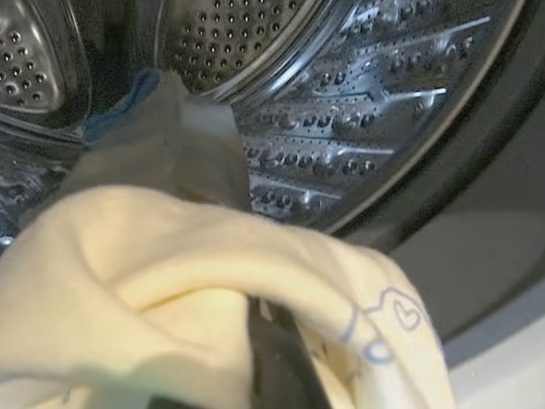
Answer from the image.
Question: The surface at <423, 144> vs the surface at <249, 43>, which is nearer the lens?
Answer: The surface at <423, 144>

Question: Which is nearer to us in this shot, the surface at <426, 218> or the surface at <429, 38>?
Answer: The surface at <426, 218>

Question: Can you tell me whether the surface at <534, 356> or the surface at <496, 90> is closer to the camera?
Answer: The surface at <496, 90>

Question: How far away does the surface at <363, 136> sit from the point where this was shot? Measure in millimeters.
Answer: 386 mm

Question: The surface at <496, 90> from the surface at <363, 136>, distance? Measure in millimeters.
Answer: 208 mm

